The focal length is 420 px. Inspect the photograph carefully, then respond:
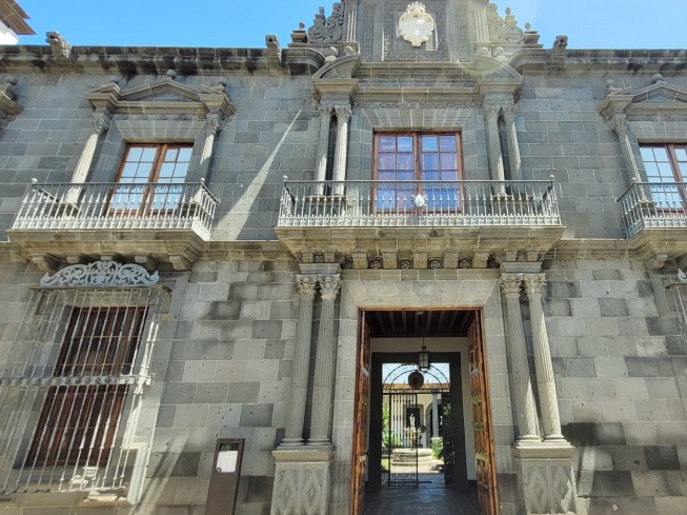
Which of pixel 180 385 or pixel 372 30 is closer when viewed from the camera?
pixel 180 385

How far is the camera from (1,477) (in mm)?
7206

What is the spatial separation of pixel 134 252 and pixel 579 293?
7557 mm

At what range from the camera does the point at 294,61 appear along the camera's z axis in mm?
9446

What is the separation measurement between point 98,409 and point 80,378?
62cm

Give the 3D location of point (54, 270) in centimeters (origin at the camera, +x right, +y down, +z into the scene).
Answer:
(-477, 16, 825)

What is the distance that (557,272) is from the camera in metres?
6.96

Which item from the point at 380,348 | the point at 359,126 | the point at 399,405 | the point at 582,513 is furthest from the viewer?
the point at 399,405

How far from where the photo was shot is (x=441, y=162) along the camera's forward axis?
27.3 feet

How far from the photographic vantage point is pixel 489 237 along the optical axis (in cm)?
665

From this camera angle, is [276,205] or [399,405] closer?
[276,205]

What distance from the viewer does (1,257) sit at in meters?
8.63

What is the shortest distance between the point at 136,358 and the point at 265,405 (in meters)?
2.16

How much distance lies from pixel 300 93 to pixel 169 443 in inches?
272

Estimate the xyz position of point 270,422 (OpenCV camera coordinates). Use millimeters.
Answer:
(-1000, 2470, 6893)

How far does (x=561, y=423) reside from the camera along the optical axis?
20.4 ft

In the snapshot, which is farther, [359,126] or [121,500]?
[359,126]

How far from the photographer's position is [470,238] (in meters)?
6.65

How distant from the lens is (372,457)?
10.9 metres

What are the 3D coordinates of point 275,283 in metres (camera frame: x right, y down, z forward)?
(-1.08, 0.42, 7.71)

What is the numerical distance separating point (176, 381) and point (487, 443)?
500 centimetres

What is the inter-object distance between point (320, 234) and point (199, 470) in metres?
3.88

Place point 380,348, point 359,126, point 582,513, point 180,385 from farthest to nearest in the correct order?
point 380,348 > point 359,126 > point 180,385 > point 582,513
